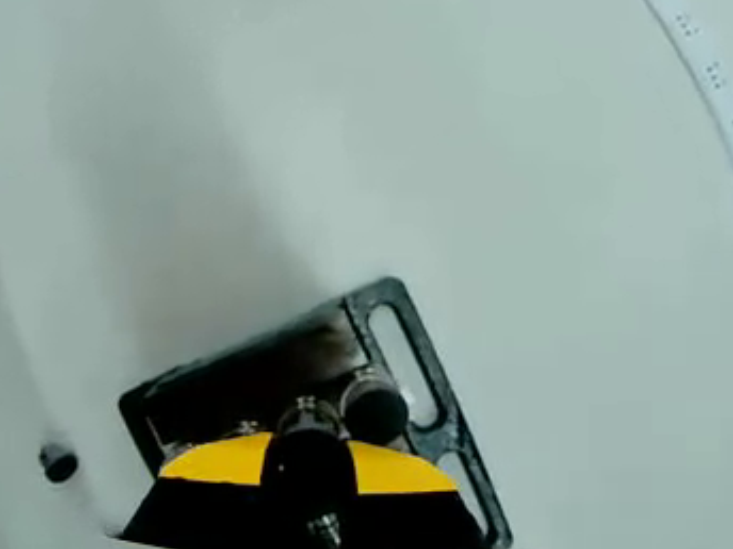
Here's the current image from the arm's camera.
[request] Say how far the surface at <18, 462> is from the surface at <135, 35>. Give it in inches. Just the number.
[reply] 9.3
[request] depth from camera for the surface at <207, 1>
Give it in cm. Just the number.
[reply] 19.3
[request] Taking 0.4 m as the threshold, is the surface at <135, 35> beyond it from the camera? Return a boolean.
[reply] False
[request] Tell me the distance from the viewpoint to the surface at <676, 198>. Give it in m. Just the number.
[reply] 0.222
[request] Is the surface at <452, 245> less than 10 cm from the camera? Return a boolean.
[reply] False
